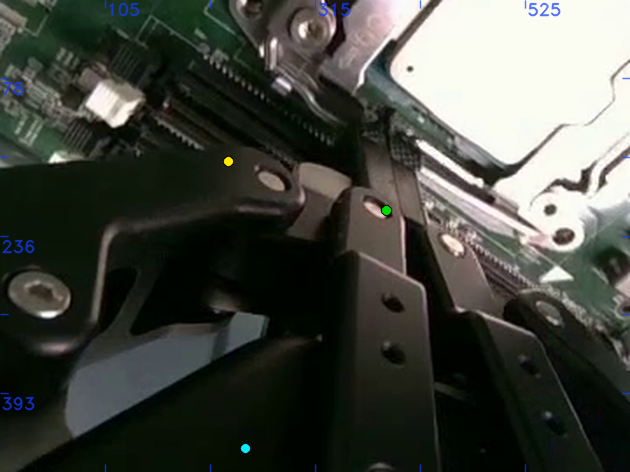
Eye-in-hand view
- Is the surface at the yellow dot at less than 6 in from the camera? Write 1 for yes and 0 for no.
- 1
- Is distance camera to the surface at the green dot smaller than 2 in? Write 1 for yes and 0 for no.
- 0
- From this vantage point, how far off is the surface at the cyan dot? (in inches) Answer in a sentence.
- As far as I can tell, the surface at the cyan dot is 2.8 in from the camera.
